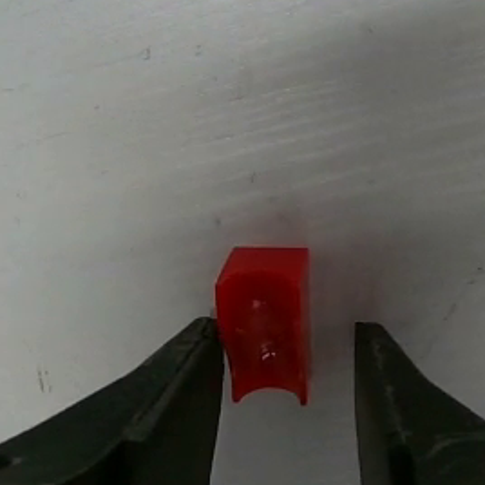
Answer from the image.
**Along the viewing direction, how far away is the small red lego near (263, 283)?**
around 13.3 centimetres

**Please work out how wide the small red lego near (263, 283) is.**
around 1.7 centimetres

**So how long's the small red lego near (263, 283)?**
around 2.8 centimetres

